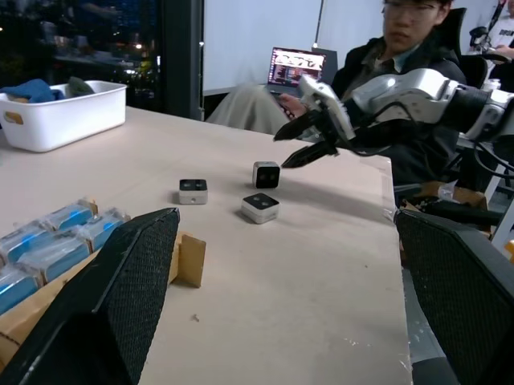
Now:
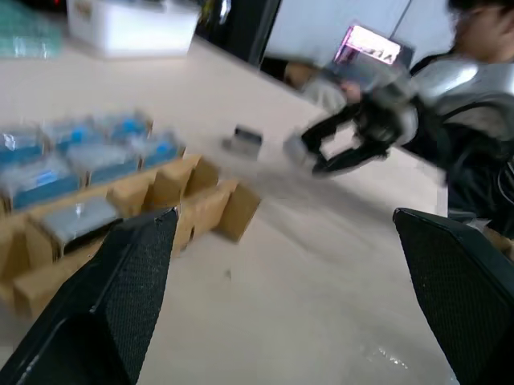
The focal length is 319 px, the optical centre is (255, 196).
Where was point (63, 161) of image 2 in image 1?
[16, 268]
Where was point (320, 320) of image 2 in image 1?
[284, 331]
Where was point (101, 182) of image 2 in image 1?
[57, 274]
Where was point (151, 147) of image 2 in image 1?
[97, 226]
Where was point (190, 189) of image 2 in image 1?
hidden
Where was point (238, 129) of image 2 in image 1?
[182, 181]
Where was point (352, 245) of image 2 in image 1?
[306, 254]
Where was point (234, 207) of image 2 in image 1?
[185, 256]
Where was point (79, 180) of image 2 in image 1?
[35, 280]
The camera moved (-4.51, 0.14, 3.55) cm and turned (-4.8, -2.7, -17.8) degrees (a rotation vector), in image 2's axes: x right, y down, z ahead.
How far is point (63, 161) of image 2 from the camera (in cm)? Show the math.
Match in image 1: (16, 268)
Lens distortion: small
With the camera's turn undone = (16, 268) rotated by (4.8, 2.7, 17.8) degrees = (34, 168)
Disparity in x = 34 − 63 = -29 px
Pixels from centre = 34 − 255 = -221 px
Depth = (focal length × move right − pixels from centre × move ahead) ÷ disparity = (319 × (-4.51) − (-221) × 3.55) ÷ (-29) = (-1438.69 − (-784.55)) ÷ (-29) = -654.14 ÷ (-29) = 22.6 cm
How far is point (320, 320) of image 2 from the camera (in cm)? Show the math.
Match in image 1: (284, 331)
Lens distortion: small
With the camera's turn undone = (284, 331) rotated by (4.8, 2.7, 17.8) degrees = (260, 306)
Disparity in x = 260 − 320 = -60 px
Pixels from centre = 260 − 255 = 5 px
Depth = (focal length × move right − pixels from centre × move ahead) ÷ disparity = (319 × (-4.51) − 5 × 3.55) ÷ (-60) = (-1438.69 − 17.75) ÷ (-60) = -1456.44 ÷ (-60) = 24.3 cm
